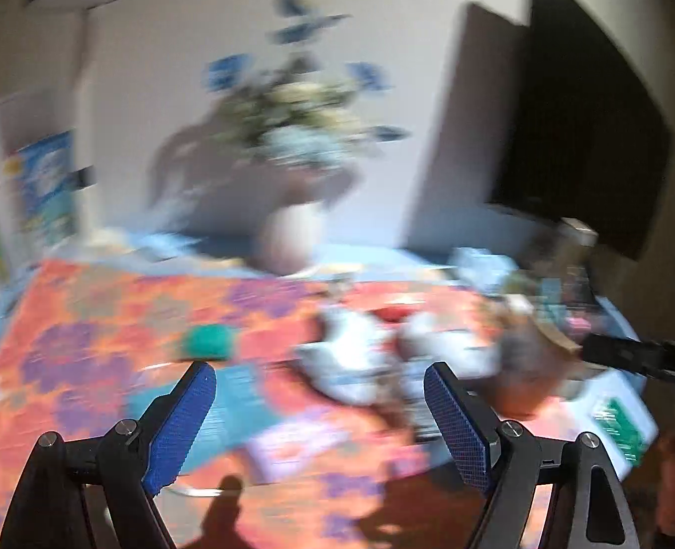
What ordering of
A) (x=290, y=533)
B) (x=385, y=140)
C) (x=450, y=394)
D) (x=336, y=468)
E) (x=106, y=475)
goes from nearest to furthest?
(x=106, y=475) < (x=450, y=394) < (x=290, y=533) < (x=336, y=468) < (x=385, y=140)

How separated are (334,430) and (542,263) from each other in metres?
0.67

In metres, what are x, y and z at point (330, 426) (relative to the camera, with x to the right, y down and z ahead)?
(-0.005, 0.138, 0.255)

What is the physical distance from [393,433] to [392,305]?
0.664ft

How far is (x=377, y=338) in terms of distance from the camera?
0.32m

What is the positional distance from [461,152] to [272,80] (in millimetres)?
370

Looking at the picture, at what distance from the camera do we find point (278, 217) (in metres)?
0.41

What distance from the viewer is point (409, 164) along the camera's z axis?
20.81 inches

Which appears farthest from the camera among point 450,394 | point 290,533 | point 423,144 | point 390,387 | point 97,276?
point 423,144

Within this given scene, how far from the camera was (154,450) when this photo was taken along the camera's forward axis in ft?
0.19

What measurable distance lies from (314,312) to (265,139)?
9.24 inches

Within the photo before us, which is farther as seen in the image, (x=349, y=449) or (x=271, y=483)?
(x=349, y=449)

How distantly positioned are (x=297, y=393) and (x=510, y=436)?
0.815 ft

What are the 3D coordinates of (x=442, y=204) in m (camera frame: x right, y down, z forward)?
(0.215, -0.142, 0.589)

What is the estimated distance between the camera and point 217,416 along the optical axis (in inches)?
9.34

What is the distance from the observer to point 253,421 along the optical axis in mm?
243

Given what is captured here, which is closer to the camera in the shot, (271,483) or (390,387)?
(271,483)

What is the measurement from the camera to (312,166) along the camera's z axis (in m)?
0.35

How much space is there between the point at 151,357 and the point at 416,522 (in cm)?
30.3

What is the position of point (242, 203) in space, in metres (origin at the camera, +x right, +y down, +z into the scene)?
(-0.165, -0.126, 0.510)

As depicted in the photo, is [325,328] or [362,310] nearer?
[325,328]

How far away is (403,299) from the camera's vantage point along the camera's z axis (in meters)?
0.46

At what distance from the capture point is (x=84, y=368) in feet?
0.75
